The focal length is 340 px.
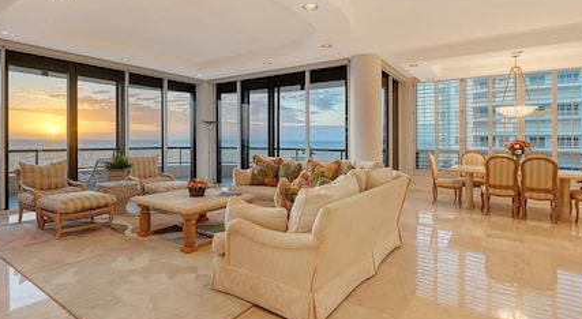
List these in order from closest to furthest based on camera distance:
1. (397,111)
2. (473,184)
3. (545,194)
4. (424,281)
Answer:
(424,281)
(545,194)
(473,184)
(397,111)

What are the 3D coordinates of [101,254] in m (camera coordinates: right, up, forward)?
(-2.04, -1.01, 3.64)

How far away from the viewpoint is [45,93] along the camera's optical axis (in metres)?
6.74

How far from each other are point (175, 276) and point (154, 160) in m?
3.83

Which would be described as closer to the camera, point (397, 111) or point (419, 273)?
point (419, 273)

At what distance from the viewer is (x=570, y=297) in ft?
9.27

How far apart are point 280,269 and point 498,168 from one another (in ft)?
15.5

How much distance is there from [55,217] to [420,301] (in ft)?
13.8

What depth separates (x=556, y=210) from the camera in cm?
537

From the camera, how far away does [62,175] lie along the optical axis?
17.1 ft

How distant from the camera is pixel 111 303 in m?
2.60

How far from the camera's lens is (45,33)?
4.95 m

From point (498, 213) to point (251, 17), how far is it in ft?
17.0

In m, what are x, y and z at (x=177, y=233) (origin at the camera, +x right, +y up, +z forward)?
(-1.49, -0.96, 4.44)

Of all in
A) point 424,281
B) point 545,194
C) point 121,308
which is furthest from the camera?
point 545,194

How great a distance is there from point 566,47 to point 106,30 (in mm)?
7088

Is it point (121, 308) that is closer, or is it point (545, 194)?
point (121, 308)

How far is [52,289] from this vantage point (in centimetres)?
280

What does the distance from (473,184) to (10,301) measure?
22.3 ft

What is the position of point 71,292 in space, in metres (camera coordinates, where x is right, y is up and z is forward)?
(-1.79, -1.07, 2.77)

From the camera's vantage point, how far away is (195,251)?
3.78 m

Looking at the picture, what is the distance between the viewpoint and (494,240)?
434 cm

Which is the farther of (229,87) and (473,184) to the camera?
(229,87)
